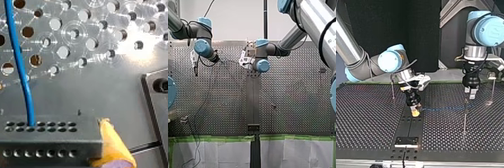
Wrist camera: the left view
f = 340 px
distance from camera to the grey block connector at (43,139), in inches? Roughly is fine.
4 inches, roughly.
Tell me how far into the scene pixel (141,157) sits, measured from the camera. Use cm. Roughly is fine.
It's roughly 25 centimeters from the lens.
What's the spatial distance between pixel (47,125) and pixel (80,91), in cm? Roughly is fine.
Roughly 12 centimeters in a straight line.
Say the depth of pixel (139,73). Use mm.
I'd say 242 millimeters.
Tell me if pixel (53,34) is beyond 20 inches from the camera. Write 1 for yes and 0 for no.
0
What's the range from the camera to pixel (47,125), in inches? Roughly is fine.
Depth: 5 inches.
